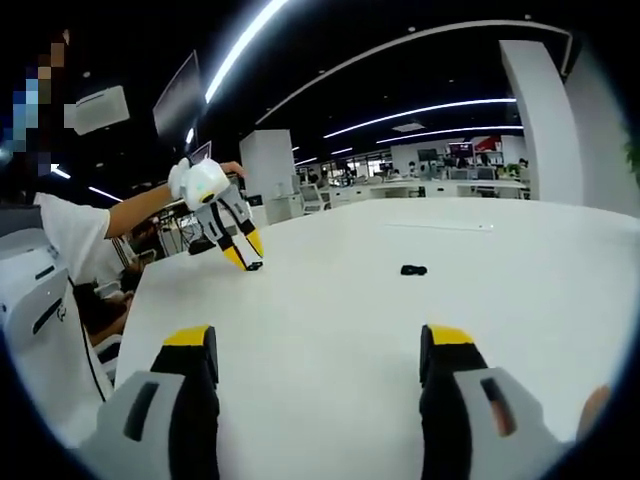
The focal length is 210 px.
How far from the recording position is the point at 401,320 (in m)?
0.169

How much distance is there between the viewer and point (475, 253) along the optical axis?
262 millimetres

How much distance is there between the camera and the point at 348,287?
24.7 centimetres

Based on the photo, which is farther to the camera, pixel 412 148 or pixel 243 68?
pixel 412 148

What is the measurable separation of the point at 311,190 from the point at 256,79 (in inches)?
84.81

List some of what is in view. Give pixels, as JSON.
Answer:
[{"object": "white short sleeve", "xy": [68, 231]}]

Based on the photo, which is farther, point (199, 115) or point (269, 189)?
point (269, 189)

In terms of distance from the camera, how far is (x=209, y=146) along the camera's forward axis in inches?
32.81

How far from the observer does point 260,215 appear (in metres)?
2.332

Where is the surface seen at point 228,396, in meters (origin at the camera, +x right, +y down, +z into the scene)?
(-0.063, 0.108, 0.108)

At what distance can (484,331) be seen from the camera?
0.400 feet

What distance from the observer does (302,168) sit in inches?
224.30

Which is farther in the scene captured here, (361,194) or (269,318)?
(361,194)

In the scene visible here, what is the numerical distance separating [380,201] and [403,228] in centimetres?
61.6

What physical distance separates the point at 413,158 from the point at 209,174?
17.664 ft

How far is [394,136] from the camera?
466.5cm

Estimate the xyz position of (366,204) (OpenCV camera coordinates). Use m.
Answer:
(0.230, -0.181, 1.012)

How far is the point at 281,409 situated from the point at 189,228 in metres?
2.128
